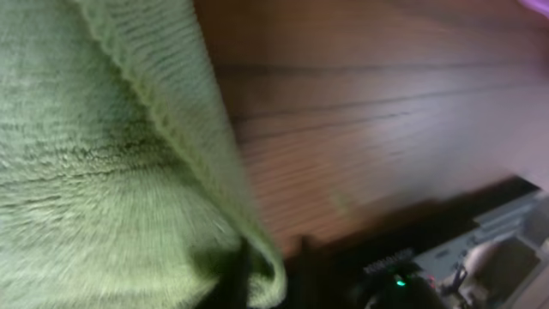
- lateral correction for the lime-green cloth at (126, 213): Left.
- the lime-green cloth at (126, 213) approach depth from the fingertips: 19 mm.
